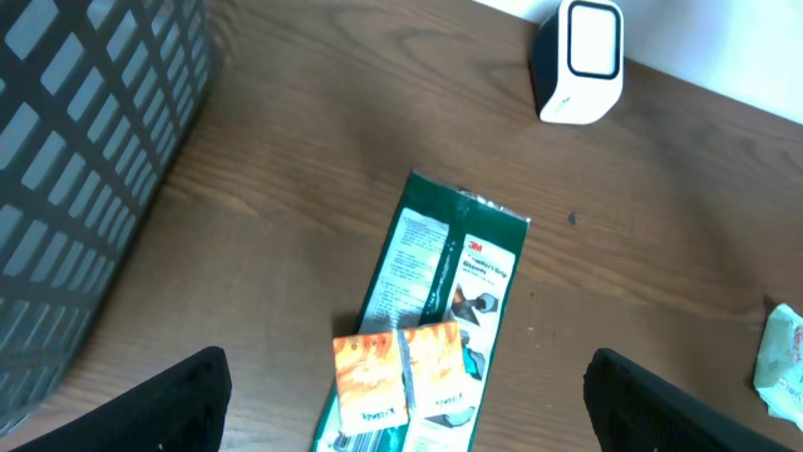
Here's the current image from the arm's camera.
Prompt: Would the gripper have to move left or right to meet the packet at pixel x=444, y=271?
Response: Right.

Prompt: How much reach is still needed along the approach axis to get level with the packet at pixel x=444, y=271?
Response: About 27.6 cm.

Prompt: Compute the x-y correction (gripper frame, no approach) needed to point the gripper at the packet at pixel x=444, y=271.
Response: 3.9 cm to the right, 14.7 cm down.

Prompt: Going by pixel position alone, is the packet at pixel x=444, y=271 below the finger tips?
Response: No.

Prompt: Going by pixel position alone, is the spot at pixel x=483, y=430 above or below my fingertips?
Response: Below.

